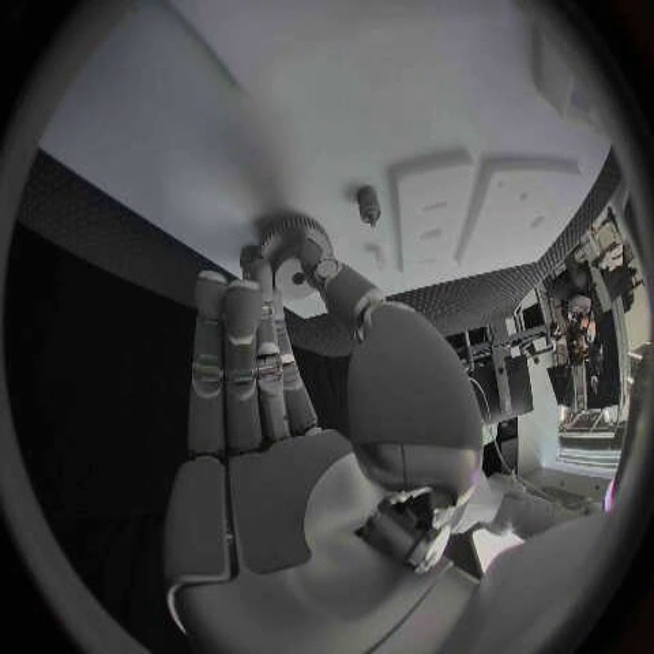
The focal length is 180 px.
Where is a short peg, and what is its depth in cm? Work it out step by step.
Pixel: (369, 205)
Opposite edges: (363, 185), (374, 226)
Span in pixels = √((374 − 363)² + (226 − 185)²) = 42 px
Real span ≈ 2.3 cm
Depth = focal length × real span ÷ span in pixels = 180 × 2.3 ÷ 42 = 9.9 cm
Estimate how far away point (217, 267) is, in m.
0.16
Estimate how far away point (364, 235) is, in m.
0.14
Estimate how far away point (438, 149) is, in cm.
7.1
